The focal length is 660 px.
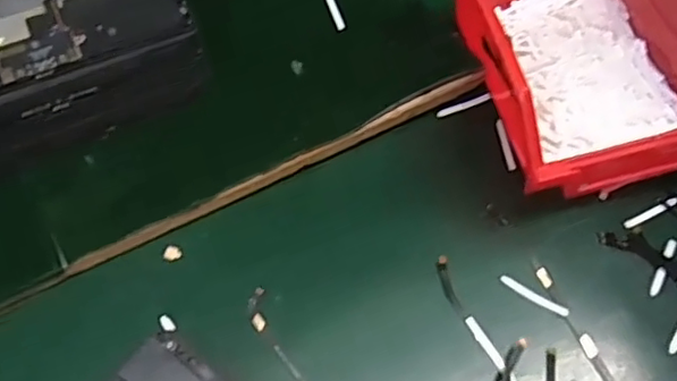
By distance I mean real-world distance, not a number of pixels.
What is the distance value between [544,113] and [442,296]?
113 mm

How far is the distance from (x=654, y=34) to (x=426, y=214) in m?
0.158

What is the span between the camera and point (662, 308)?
12.20 inches

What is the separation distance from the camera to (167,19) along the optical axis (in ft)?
1.046

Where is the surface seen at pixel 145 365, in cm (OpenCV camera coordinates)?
(-7.5, 6.8, 25.9)

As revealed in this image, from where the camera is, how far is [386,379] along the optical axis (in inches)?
11.44

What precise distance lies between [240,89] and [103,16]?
0.077m

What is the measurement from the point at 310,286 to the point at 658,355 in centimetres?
15.4

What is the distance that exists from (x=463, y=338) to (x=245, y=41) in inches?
7.54

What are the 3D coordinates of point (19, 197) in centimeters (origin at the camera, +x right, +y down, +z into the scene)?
(-15.2, 0.3, 30.9)

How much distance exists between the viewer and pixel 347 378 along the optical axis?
0.289 m

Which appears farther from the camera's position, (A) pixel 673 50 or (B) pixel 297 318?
(A) pixel 673 50

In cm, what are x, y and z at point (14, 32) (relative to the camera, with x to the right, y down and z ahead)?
(-15.9, -7.7, 31.2)

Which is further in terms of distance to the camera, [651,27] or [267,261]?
[651,27]

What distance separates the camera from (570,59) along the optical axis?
35.5cm

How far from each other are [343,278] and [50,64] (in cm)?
17.0

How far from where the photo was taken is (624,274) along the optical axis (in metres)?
0.318

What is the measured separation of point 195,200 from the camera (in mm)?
318

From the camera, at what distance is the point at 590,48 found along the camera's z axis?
357mm

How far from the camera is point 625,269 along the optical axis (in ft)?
1.048

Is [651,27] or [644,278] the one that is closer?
[644,278]
